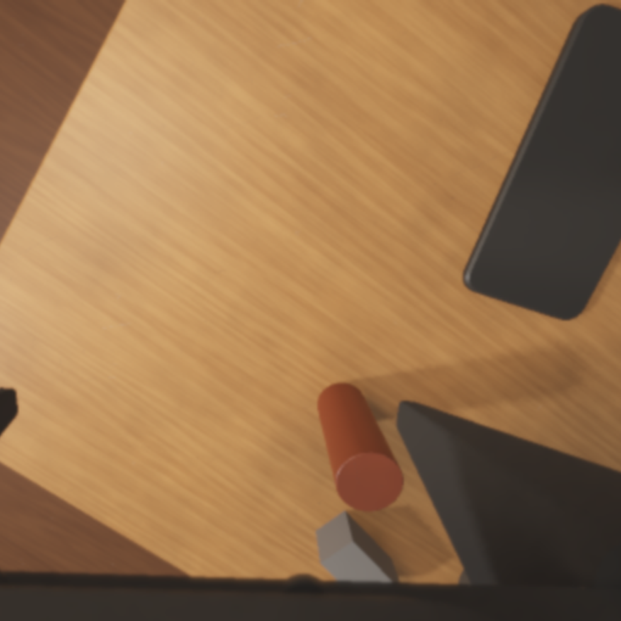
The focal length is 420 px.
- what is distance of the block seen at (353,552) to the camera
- 27.8 centimetres.
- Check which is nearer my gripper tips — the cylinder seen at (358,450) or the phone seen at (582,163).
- The cylinder.
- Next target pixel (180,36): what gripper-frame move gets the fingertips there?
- Left by 2.7 centimetres, up by 14.6 centimetres, forward by 16.0 centimetres.
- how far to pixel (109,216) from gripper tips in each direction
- Left by 7.5 centimetres, up by 4.9 centimetres, forward by 16.1 centimetres.
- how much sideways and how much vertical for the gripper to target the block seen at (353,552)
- Right by 8.0 centimetres, down by 16.4 centimetres.
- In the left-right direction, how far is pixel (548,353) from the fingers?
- Right by 20.2 centimetres.
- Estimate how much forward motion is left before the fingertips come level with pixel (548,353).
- 14.7 centimetres.
